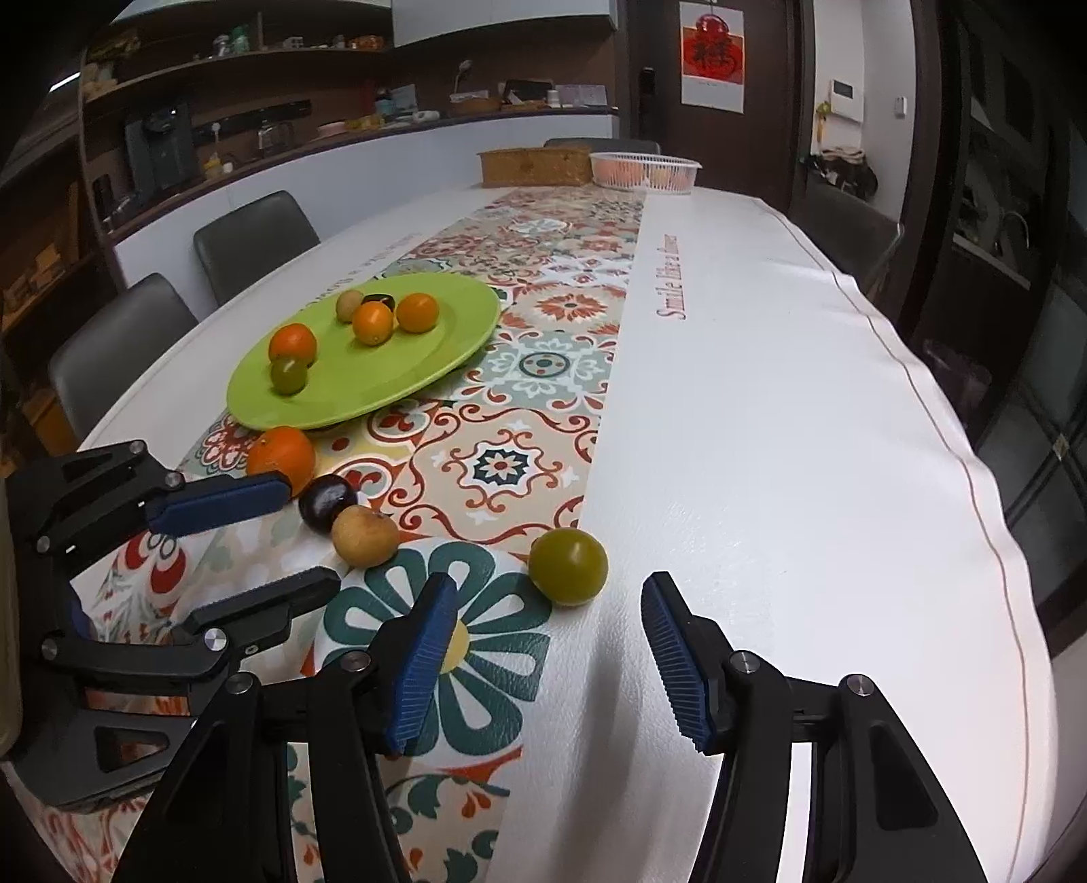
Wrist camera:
What's the distance from my viewpoint to the dark fruit at (326,494)?
(1) 39.6 cm (2) 16.7 cm (3) 25.7 cm
2
How wide does the green fruit at (568,562) measure?
(1) 10.4 cm (2) 1.5 cm (3) 2.8 cm (4) 5.4 cm
3
Hey, which is nearer the camera, the wicker box at (515,167) or the green plate at (352,378)?
(1) the green plate (2) the wicker box
1
